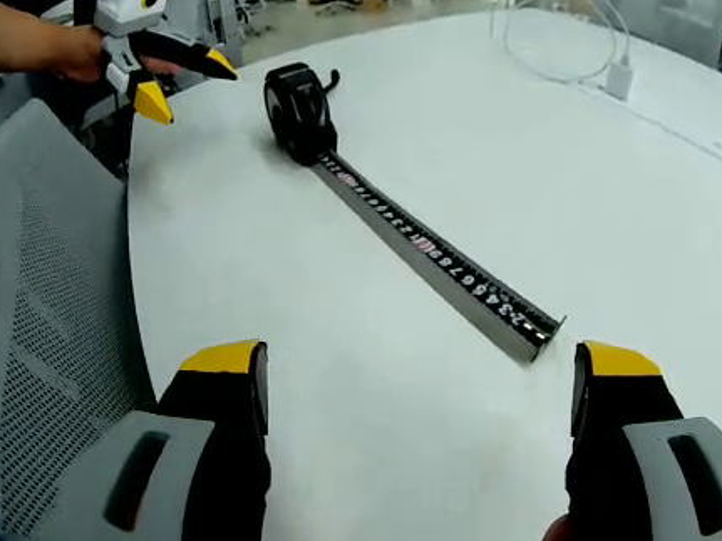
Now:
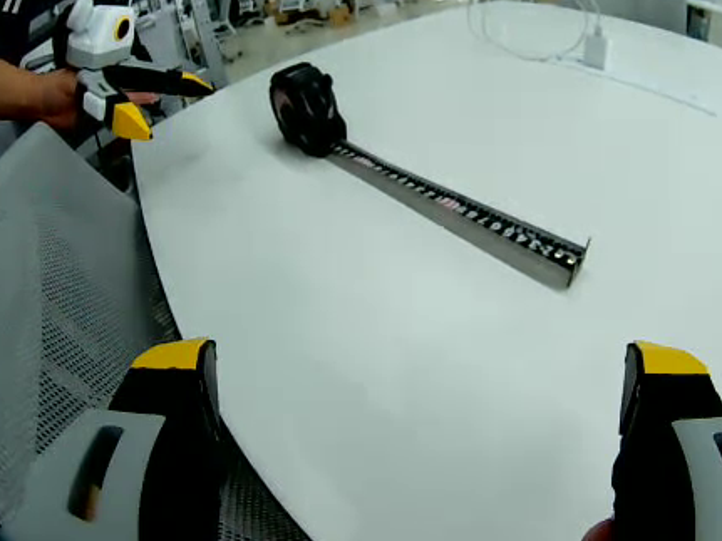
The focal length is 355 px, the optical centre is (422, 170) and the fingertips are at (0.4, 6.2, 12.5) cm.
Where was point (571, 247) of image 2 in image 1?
[545, 319]
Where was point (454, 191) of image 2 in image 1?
[433, 231]
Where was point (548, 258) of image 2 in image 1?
[516, 328]
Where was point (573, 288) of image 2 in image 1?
[538, 366]
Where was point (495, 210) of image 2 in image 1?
[471, 261]
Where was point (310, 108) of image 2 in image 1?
[299, 114]
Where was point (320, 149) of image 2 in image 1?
[307, 158]
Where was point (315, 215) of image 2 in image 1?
[287, 232]
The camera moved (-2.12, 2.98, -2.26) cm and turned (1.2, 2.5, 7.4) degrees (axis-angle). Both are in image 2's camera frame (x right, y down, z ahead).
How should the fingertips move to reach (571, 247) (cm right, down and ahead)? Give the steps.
In image 1: (545, 319)
Lens distortion: too large to triangulate
Depth ≈ 20.0 cm
Right of the camera ≈ 9.1 cm
Down from the camera ≈ 4.7 cm
From the fingertips = (right, down, depth) - fingertips = (9.1, 4.7, 20.0) - (0.4, 6.2, 12.5) = (8.7, -1.5, 7.5) cm
If I closed now, would that point be between the fingertips? no
